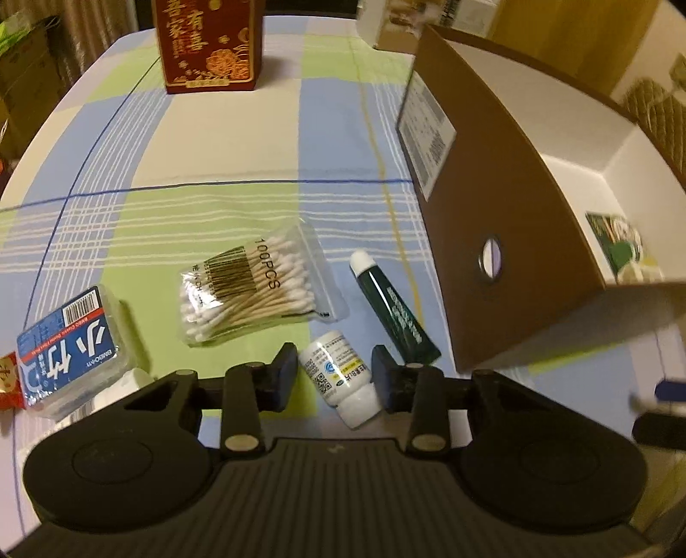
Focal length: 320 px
[request] If paint floods the photo upward from the bottom, does the small white pill bottle near (329, 361) stay clear of it longer than the barcode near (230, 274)?
[A] yes
[B] no
[reply] B
[request] Suppose the image is rotated 180 degrees. Which of the small white pill bottle near (329, 361) or the barcode would end up nearer the top edge?
[A] the barcode
[B] the small white pill bottle
[reply] B
